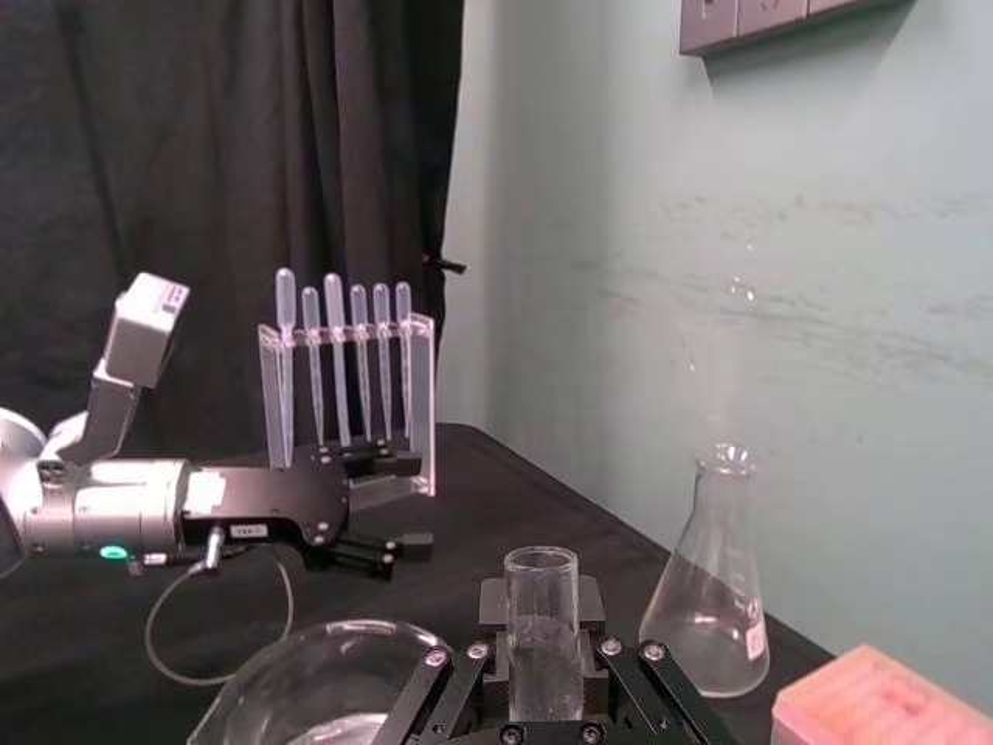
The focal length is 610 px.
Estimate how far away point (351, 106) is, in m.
0.863
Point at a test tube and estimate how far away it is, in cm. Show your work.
Location: (550, 604)
Edges: (508, 635), (578, 632)
Size in pixels = sqrt((578 - 508)^2 + (635 - 632)^2) = 70 px
True size: about 1.7 cm
Depth = focal length * true size / size in pixels = 610 * 1.7 / 70 = 14.8 cm
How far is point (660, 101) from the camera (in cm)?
86.6
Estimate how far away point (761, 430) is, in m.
0.794
